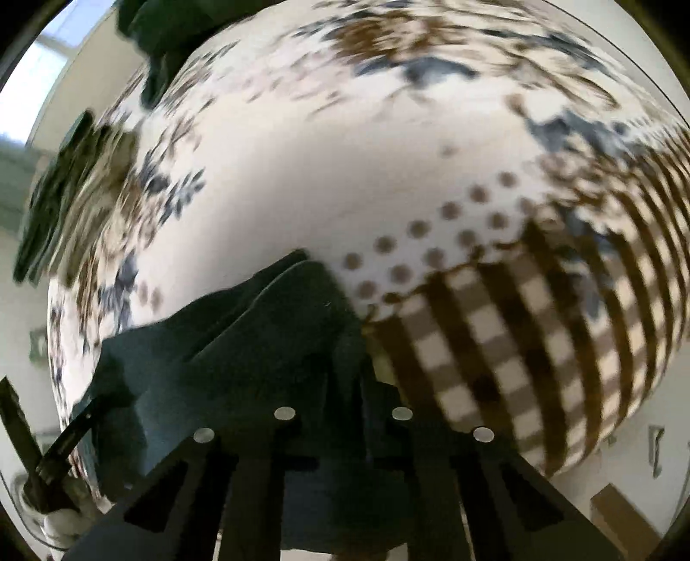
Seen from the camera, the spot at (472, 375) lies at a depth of 133 mm.
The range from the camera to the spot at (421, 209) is 157 mm.
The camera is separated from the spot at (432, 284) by 149 mm.
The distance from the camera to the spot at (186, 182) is 256 mm.
